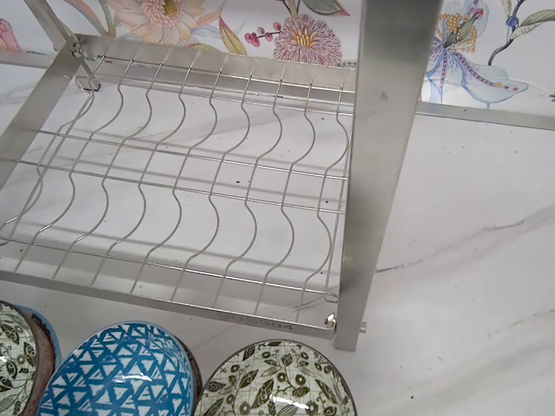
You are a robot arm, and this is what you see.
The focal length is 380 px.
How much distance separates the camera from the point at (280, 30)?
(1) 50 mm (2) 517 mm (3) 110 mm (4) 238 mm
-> (2)
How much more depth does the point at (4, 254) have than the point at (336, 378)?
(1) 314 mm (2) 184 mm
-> (2)
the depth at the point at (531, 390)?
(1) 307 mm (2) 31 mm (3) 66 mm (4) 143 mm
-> (1)
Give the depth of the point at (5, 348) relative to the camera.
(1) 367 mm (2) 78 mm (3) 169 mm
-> (1)
